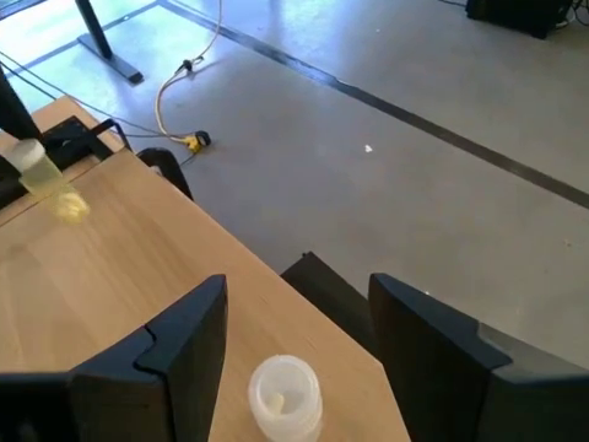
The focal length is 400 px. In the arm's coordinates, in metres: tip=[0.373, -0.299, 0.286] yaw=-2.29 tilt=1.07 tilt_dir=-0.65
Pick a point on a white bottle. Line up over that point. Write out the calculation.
White bottle: at (284, 395)
Spot straight below the gripper: (314, 389)
Offset right in the image ~ -0.013 m
Offset up in the image ~ -0.002 m
Image right, in the arm's axes = (cos(yaw), sin(yaw)) = (cos(-2.29), sin(-2.29)) = (-0.659, -0.752)
Image up, in the arm's axes = (-sin(yaw), cos(yaw)) = (0.752, -0.659)
Move = offset right * image right + offset up * image up = -0.013 * (-0.659, -0.752) + (-0.002) * (0.752, -0.659) = (0.007, 0.011) m
Goal = tip + move = (0.373, -0.299) + (0.007, 0.011) = (0.380, -0.288) m
Distance to move = sqrt(0.007**2 + 0.011**2) = 0.013 m
Lined up to begin with (within 0.02 m)? 0.013 < 0.02, so yes
